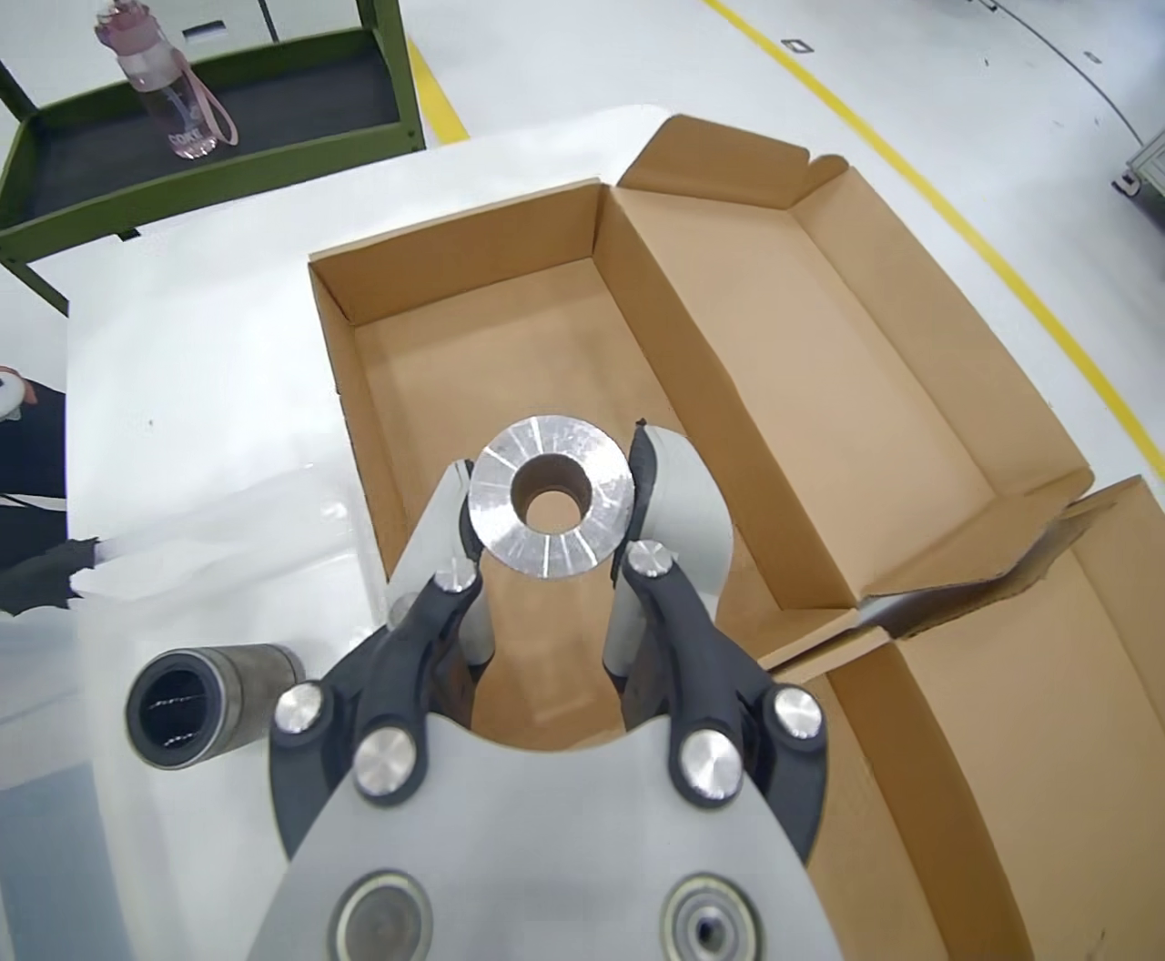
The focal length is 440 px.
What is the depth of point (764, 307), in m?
0.297
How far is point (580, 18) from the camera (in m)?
1.698
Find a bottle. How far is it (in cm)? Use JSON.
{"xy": [176, 98], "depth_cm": 60.3}
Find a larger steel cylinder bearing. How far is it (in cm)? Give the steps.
Pixel: (503, 469)
Endpoints: (473, 470), (628, 522)
Span in pixels = √((628 − 473)² + (522 − 470)²) = 163 px
Real span ≈ 4.1 cm
Depth = focal length × real span / span in pixels = 440 × 4.1 / 163 = 11.1 cm
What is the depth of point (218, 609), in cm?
26.3
